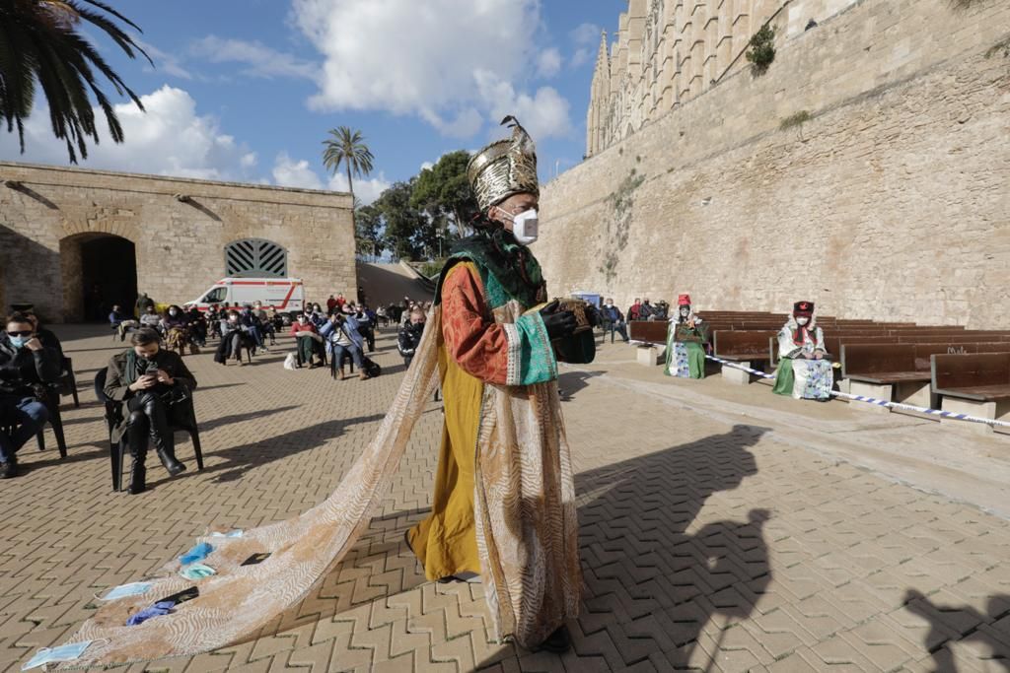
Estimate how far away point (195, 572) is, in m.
2.467
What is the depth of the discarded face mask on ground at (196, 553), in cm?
266.9
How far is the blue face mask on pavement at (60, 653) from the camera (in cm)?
192.0
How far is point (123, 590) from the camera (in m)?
2.350
